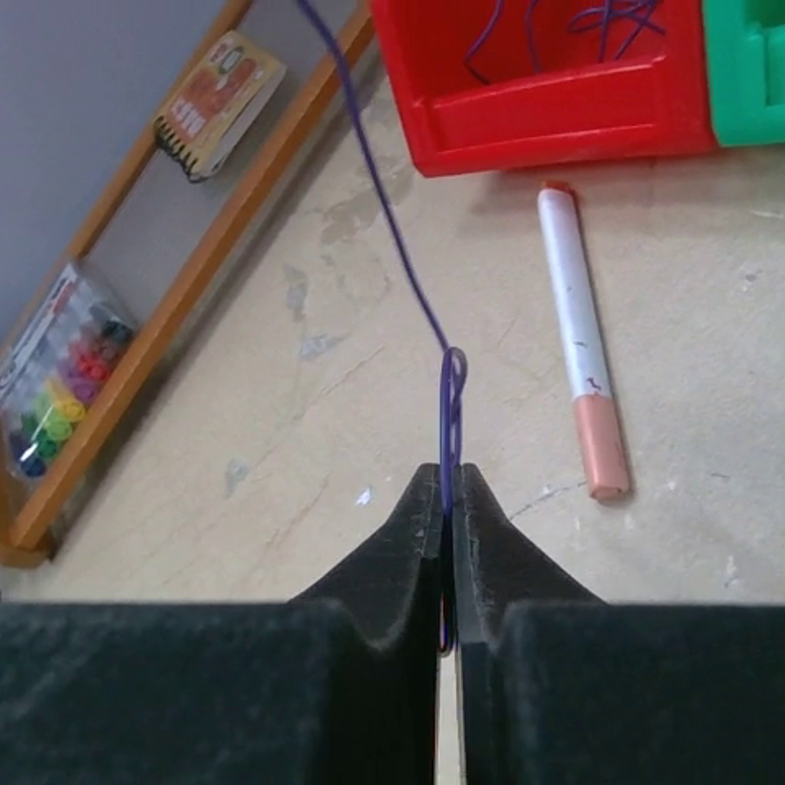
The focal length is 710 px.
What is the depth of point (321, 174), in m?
0.378
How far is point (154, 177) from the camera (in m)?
0.468
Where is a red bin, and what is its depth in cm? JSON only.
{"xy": [592, 110], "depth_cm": 22.5}
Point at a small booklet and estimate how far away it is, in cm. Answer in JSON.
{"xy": [203, 121], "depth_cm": 42.1}
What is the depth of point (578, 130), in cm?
23.1
